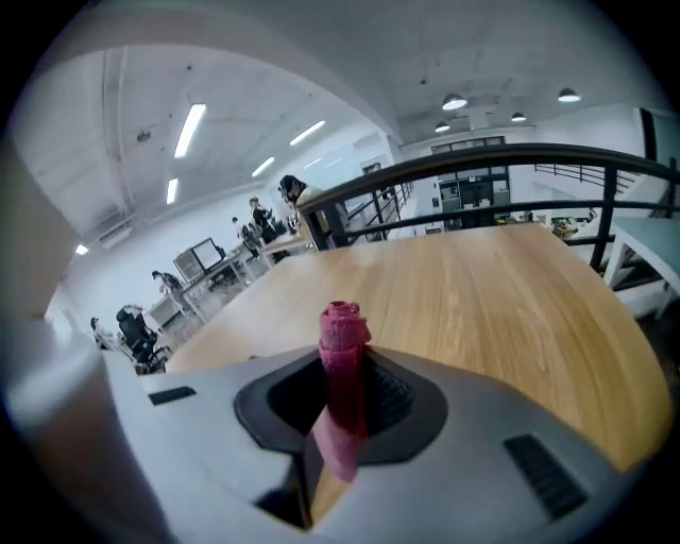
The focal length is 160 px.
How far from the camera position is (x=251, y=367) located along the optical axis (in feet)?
0.207

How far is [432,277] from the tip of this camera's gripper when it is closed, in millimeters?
310

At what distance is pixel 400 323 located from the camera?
0.877 feet

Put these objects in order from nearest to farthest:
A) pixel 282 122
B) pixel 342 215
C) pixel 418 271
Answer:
pixel 418 271 → pixel 342 215 → pixel 282 122

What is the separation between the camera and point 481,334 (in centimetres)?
18.3

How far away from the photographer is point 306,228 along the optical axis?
0.984m

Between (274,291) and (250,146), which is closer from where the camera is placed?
(274,291)

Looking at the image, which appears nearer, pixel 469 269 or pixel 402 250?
pixel 469 269

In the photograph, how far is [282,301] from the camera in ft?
1.599

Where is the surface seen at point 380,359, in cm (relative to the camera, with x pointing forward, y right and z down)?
(8.0, 2.0, 5.2)

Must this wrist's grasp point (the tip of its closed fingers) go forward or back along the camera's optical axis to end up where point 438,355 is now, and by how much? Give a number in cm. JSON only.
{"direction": "forward", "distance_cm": 8.3}

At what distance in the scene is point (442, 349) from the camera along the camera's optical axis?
195mm

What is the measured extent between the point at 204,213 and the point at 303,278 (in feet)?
18.032

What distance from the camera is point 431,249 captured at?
1.466 ft

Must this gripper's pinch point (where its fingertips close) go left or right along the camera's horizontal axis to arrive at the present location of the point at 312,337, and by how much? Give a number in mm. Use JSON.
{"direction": "left", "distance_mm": 60}

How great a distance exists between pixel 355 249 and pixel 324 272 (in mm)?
178

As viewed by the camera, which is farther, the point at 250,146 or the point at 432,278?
the point at 250,146

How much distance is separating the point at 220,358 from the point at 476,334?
55.9cm

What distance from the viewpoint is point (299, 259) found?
0.815 m

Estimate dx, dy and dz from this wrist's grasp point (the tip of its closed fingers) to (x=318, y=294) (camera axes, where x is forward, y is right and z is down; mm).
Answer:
(341, -71, 32)

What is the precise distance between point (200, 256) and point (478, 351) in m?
3.136

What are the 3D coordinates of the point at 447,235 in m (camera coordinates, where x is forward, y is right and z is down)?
(0.486, 0.349, -0.102)

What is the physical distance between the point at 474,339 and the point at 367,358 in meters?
0.207

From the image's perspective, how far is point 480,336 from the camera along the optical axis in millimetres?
181

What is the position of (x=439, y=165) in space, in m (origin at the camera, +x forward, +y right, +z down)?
(0.483, 0.346, -0.369)

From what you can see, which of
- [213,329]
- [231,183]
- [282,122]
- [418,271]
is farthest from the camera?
[231,183]

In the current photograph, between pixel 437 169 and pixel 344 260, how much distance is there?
0.496m
